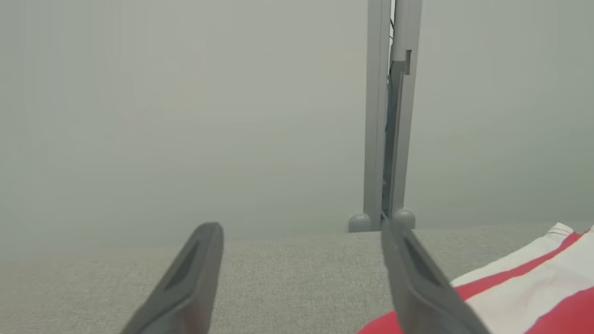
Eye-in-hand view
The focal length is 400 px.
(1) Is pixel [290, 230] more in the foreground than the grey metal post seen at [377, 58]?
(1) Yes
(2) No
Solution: 2
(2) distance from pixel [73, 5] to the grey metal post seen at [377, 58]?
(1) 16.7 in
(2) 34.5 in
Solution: 1
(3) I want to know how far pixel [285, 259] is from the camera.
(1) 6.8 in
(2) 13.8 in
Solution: 2
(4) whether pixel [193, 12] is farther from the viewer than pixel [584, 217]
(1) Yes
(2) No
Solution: 2
